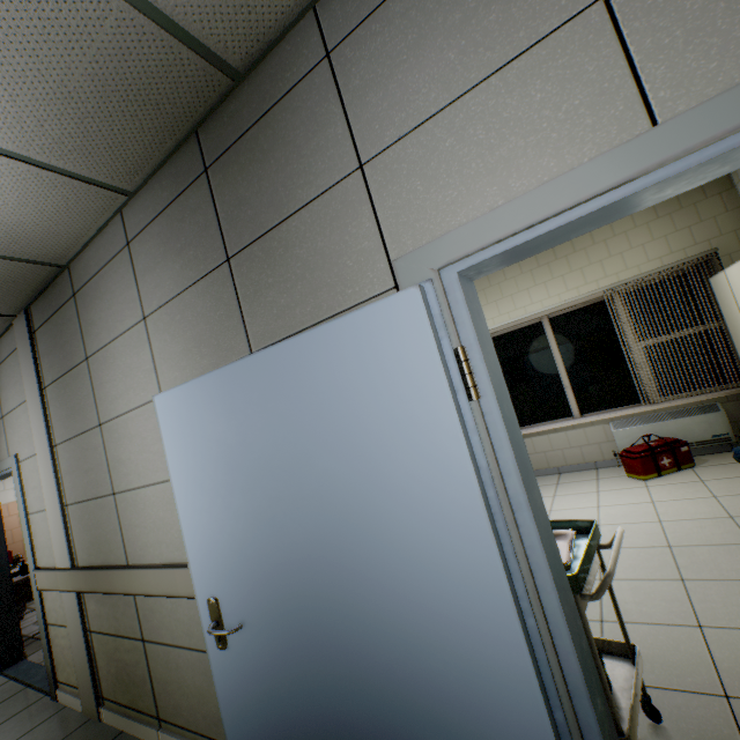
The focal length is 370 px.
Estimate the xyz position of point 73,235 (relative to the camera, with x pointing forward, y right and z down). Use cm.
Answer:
(238, -191, -87)

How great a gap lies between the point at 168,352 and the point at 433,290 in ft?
5.37

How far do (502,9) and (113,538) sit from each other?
347 cm

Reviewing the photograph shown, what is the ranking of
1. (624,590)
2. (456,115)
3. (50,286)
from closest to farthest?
(456,115) → (624,590) → (50,286)

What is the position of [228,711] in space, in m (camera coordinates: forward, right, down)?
(1.65, -0.63, 1.52)

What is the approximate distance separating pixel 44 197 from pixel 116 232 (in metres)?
0.38

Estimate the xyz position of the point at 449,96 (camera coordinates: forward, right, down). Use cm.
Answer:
(122, 26, -90)

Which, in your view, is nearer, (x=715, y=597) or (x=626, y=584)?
(x=715, y=597)

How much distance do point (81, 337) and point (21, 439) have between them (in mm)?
1604

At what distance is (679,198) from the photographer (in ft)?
15.6

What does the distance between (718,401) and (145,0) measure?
6371 millimetres

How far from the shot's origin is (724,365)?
4.70 metres

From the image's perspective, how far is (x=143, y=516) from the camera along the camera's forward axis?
7.73 feet

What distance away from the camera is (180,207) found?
1.99m

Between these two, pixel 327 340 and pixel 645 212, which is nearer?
pixel 327 340

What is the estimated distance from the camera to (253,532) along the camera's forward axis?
1552 mm

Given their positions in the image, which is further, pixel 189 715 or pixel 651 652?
pixel 189 715

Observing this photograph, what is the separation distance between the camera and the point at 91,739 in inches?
103

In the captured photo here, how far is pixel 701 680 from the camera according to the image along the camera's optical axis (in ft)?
5.94

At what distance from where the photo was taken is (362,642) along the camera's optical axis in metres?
1.33

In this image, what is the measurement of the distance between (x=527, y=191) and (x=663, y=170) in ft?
1.06

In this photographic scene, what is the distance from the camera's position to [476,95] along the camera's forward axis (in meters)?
1.17

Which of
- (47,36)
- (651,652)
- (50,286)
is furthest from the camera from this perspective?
(50,286)
